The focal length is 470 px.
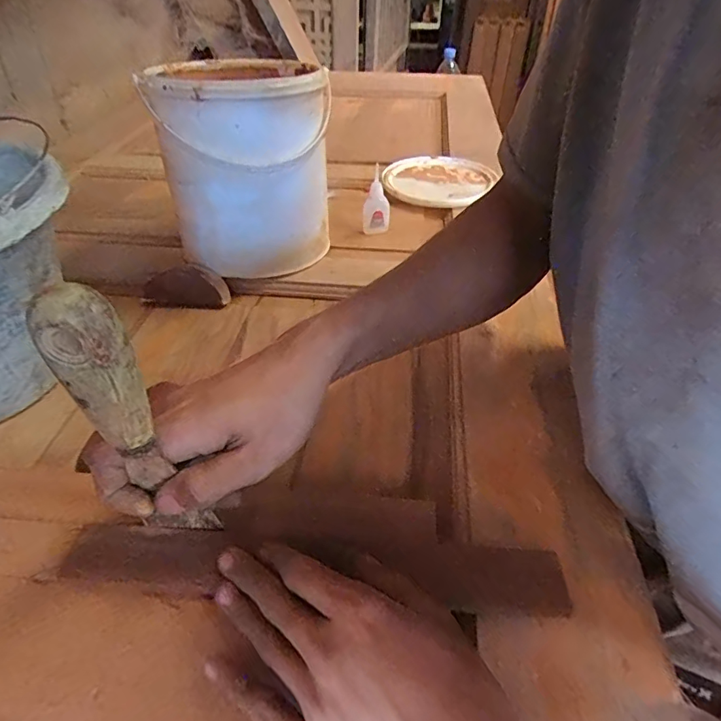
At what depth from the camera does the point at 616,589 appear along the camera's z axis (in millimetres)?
277

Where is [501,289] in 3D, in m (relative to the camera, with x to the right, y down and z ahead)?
(0.110, -0.056, 0.371)

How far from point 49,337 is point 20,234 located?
0.595ft

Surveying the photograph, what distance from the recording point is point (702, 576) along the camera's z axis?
259mm

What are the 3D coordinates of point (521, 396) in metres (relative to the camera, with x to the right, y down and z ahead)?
(0.135, 0.030, 0.397)

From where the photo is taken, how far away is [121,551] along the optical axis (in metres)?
0.279

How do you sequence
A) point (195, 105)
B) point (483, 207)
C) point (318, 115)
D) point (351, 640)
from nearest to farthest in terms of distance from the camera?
point (351, 640)
point (483, 207)
point (195, 105)
point (318, 115)

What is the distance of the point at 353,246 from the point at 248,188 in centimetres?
17.1

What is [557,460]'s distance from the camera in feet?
1.153

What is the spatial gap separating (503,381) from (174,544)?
11.09 inches

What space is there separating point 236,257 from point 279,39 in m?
1.369

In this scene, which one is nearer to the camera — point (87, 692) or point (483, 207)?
point (87, 692)

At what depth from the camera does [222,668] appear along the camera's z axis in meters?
0.227

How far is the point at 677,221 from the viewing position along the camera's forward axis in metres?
0.217

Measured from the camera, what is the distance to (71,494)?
1.051ft

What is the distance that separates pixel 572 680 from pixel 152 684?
0.215 metres

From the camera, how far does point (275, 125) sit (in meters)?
0.427

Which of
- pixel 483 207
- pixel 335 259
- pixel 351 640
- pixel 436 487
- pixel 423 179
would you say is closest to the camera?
pixel 351 640

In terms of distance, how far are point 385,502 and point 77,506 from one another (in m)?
0.202

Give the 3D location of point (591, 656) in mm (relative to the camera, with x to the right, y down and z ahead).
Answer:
(124, 159, 254)

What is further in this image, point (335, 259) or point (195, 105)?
point (335, 259)

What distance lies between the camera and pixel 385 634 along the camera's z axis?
200 mm

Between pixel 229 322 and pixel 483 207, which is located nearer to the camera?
pixel 483 207
